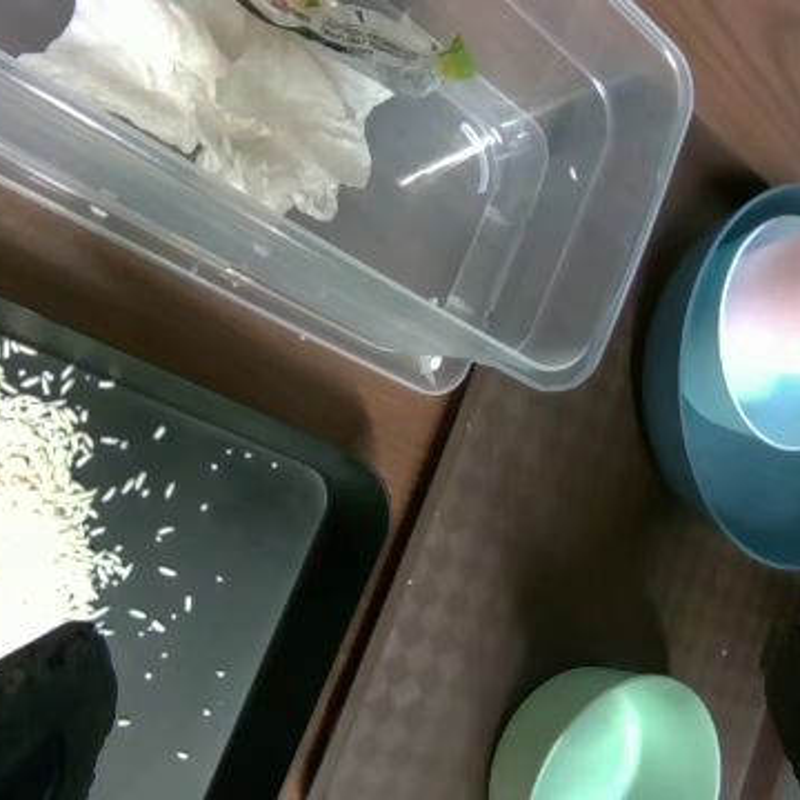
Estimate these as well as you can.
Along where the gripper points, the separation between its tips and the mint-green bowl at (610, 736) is 190 millimeters.
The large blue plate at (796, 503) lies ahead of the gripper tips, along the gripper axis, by 275 millimeters.
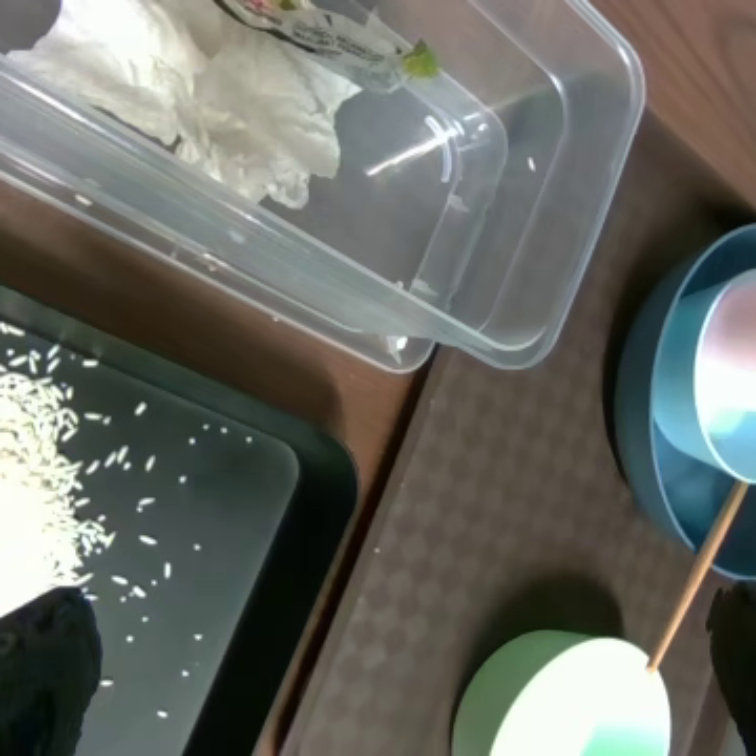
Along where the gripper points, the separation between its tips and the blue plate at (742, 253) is 309 millimeters.
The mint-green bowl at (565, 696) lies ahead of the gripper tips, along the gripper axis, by 185 millimeters.
